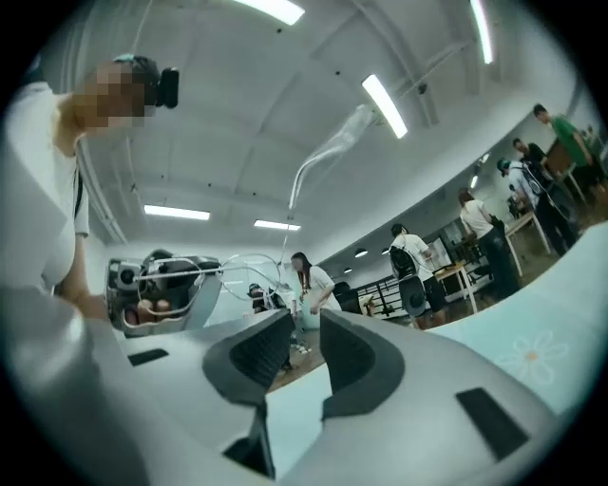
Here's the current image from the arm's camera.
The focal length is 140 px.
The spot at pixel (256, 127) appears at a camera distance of 7.1 ft.
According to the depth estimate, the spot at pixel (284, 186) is 11.8 ft from the camera.
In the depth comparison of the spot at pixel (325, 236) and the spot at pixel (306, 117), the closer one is the spot at pixel (306, 117).
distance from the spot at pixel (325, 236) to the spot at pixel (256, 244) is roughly 7.4 ft
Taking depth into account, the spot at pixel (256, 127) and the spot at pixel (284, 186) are 5.3 ft apart.
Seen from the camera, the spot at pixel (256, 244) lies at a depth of 14.9 ft.
